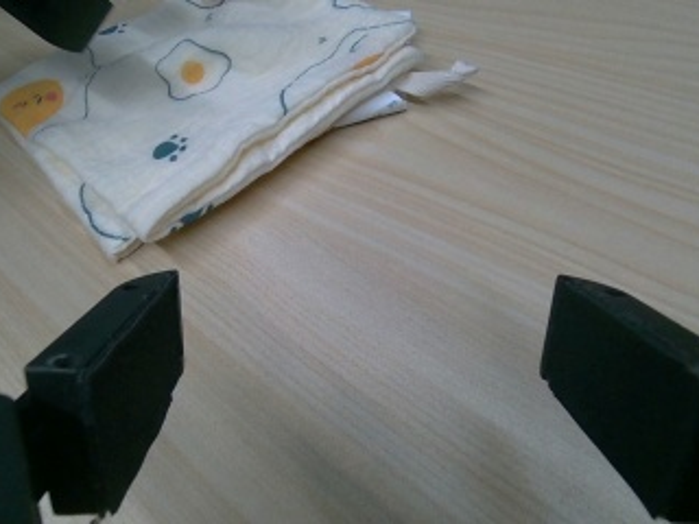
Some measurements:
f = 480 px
**How far does the camera sit from the point at 420,348? In cm, please.**
Looking through the camera, the point at 420,348 is about 13.6 centimetres away.

**If you measured straight from the point at 623,53 to the point at 512,171 with a ruler, what would you get? In cm, please.**
From the point at 623,53 to the point at 512,171 it is 9.3 centimetres.

**What distance separates the point at 512,171 from the camera? In cm, please.**
The distance from the camera to the point at 512,171 is 17.5 centimetres.

**Need to know if the point at 571,437 is further from the camera than the point at 623,53. (Y/N)**
N

**Tell me the distance from the viewpoint to the point at 252,29. In cm, please.**
The camera is separated from the point at 252,29 by 20.9 centimetres.

**Figure out whether the point at 606,483 or the point at 295,127 is nearer the camera.**
From the camera's viewpoint, the closer of the point at 295,127 and the point at 606,483 is the point at 606,483.

